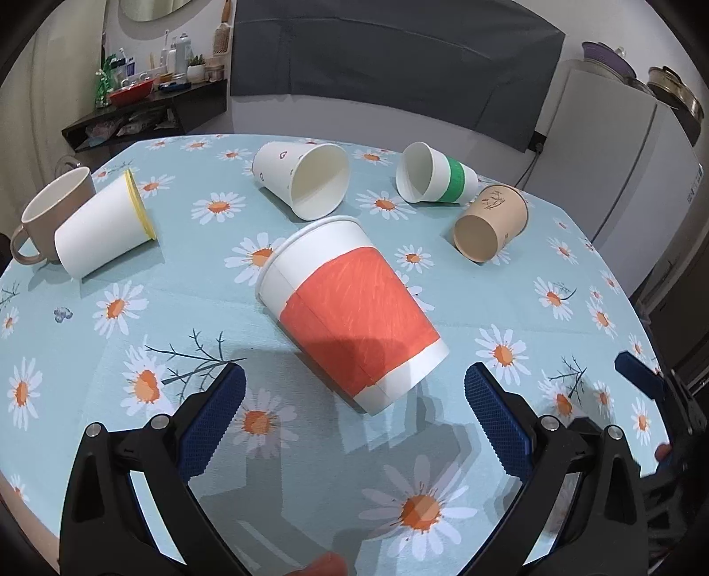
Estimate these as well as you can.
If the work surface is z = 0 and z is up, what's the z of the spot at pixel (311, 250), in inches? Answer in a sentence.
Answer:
It's 2.6in up.
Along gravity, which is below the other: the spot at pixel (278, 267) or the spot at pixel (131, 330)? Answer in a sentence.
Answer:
It's the spot at pixel (131, 330).
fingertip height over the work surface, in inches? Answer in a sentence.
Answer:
The tips are 1.3in up.
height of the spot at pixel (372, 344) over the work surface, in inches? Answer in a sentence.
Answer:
Its height is 2.1in.
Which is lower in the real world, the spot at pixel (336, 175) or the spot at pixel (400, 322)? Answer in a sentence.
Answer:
The spot at pixel (336, 175) is lower.
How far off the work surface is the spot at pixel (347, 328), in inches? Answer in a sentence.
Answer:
Its height is 2.1in.
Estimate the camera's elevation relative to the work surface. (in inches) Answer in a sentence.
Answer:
It's 5.9in up.
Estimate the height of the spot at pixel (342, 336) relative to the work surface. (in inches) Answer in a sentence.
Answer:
Its height is 2.0in.
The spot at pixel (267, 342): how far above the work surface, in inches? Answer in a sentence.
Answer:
It's 0.0in up.
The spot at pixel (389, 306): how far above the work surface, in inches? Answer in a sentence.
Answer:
It's 2.4in up.
